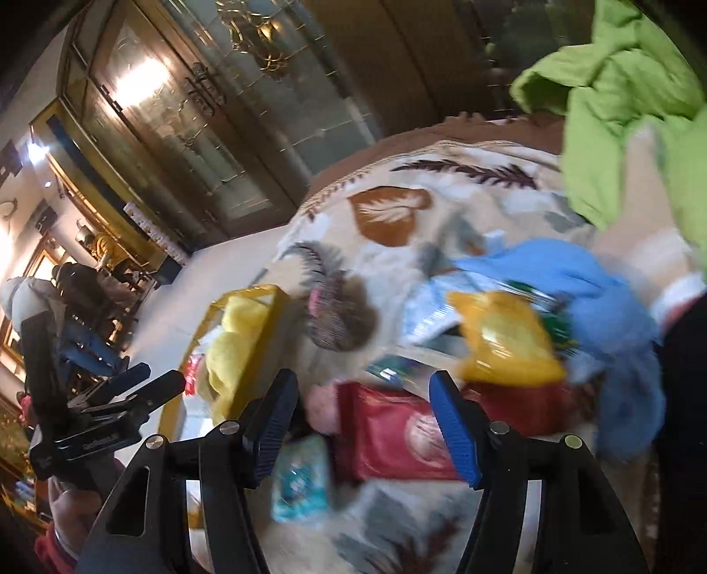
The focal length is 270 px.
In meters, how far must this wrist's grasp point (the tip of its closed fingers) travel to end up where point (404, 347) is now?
0.09

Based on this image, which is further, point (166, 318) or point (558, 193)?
point (166, 318)

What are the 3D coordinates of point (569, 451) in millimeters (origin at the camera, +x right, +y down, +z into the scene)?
(62, 44, 54)

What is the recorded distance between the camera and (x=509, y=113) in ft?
2.03

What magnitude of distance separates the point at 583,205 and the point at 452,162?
0.677ft

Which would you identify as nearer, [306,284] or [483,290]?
[483,290]

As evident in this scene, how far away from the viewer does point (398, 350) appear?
0.679 feet

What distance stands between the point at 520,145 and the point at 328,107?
0.82m

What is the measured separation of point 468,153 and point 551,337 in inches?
12.26

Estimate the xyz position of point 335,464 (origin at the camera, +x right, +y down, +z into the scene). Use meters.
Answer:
(-0.021, 0.134, 0.198)

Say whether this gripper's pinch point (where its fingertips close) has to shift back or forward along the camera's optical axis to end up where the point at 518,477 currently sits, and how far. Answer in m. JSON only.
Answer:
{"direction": "back", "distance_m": 0.079}

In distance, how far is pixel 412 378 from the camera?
0.17 metres

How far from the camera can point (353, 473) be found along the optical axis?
7.24 inches

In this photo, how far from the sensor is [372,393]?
18.9 cm

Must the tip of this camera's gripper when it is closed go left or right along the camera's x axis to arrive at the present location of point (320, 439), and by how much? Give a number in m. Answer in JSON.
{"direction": "left", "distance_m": 0.035}

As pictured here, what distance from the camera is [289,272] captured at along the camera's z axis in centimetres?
38.0

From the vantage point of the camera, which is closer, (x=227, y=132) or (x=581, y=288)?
(x=581, y=288)

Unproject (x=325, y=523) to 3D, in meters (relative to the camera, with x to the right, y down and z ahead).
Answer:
(-0.027, 0.168, 0.157)

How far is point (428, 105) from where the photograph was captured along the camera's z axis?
0.70 m

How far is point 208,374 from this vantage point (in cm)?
30.8

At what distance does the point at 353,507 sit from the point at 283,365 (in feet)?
0.56

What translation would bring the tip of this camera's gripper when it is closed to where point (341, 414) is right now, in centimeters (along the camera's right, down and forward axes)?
(-1.6, 4.6, 6.2)

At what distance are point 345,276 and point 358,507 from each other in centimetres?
24.4

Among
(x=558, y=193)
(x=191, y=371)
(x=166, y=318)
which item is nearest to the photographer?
(x=558, y=193)

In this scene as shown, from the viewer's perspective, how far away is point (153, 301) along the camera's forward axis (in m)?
2.21

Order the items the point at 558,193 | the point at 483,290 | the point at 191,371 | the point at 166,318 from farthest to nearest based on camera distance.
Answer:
the point at 166,318 → the point at 191,371 → the point at 558,193 → the point at 483,290

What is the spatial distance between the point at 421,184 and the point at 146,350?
2293mm
